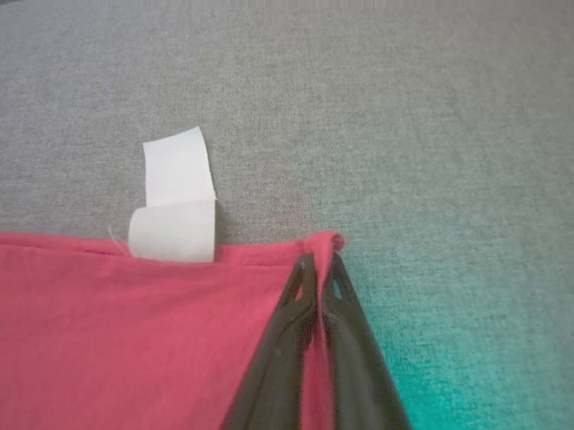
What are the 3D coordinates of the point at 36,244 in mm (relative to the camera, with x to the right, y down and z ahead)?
(-94, 11, 117)

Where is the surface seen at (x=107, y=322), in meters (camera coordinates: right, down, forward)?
(-0.060, 0.036, 0.101)

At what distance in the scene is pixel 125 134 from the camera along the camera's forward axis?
0.448ft

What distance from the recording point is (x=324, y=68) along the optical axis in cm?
14.4

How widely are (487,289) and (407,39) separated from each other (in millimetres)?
127

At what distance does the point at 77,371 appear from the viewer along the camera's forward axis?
0.312 feet

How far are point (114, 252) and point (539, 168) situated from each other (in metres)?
0.17

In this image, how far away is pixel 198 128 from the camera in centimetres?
13.4

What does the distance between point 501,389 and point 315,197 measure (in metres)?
0.09

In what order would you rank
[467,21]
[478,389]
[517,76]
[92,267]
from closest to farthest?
1. [478,389]
2. [92,267]
3. [517,76]
4. [467,21]

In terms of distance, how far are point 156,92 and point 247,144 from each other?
55mm

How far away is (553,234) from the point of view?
100 mm

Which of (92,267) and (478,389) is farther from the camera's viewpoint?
(92,267)

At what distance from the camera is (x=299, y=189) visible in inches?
4.60

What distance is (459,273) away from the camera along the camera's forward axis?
0.10 metres

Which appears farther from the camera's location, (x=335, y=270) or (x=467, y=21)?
(x=467, y=21)

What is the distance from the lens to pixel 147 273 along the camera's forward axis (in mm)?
105

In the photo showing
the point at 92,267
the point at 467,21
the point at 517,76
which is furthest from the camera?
the point at 467,21

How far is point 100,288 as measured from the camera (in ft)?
0.35

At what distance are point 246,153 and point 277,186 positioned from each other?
2.1 cm

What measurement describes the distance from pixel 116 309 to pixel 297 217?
2.75 inches

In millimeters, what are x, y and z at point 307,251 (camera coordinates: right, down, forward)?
(7, 13, 102)

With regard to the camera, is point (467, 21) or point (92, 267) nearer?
point (92, 267)
